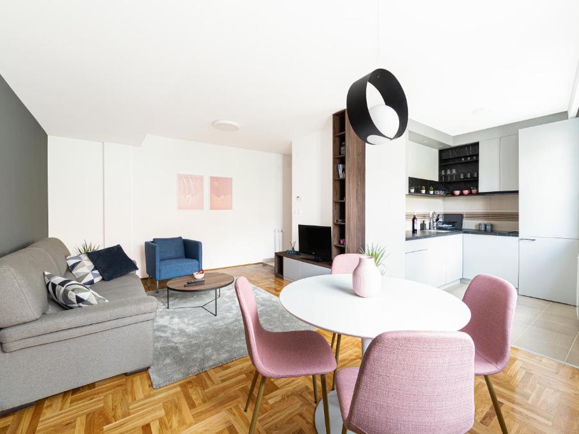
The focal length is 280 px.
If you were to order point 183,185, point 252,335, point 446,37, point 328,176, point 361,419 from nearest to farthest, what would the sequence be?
point 361,419, point 252,335, point 446,37, point 328,176, point 183,185

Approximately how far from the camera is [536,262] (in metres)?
3.57

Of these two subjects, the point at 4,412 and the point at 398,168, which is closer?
the point at 4,412

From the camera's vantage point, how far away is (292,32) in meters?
2.06

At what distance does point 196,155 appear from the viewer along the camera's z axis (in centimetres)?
541

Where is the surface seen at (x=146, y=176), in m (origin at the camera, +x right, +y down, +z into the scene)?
(-2.54, -0.71, 4.98)

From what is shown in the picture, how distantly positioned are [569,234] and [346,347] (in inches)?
126

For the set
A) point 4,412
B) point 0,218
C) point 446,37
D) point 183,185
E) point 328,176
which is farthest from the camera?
point 183,185

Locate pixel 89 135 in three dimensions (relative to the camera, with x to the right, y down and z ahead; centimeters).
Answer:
(-311, -127, 438)

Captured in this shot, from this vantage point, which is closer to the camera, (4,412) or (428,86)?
(4,412)

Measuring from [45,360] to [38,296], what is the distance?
409 millimetres

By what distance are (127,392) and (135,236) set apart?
351cm

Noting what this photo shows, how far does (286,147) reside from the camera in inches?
228

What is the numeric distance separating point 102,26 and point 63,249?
9.09 feet

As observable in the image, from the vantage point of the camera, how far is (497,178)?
13.9 feet

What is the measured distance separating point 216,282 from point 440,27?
3223 millimetres

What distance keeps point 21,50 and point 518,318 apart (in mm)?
5278

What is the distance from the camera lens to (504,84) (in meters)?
2.87

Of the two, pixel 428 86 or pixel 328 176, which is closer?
pixel 428 86

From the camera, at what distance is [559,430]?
1477 millimetres

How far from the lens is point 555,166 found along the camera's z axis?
3.41m

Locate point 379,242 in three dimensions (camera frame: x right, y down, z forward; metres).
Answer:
(1.16, 0.33, 3.51)

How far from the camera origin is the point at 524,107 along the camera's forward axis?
350 centimetres
